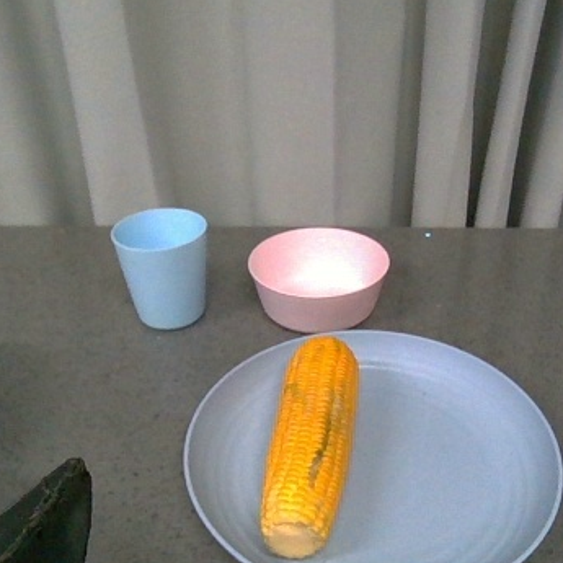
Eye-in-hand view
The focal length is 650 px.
Q: From this photo, how wide is the corn? (in mm)
A: It measures about 47 mm.
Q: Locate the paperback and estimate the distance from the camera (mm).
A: I don't see any paperback in this image.
